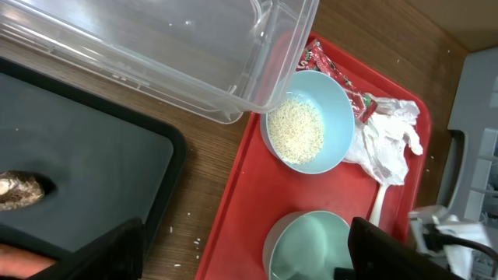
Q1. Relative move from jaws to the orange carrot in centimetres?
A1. Left 19.7 centimetres; down 11.9 centimetres; forward 7.7 centimetres

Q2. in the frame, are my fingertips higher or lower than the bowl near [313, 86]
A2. Lower

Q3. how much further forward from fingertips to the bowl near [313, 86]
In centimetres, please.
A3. 23.9 centimetres

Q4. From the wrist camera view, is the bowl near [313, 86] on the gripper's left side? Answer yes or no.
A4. No

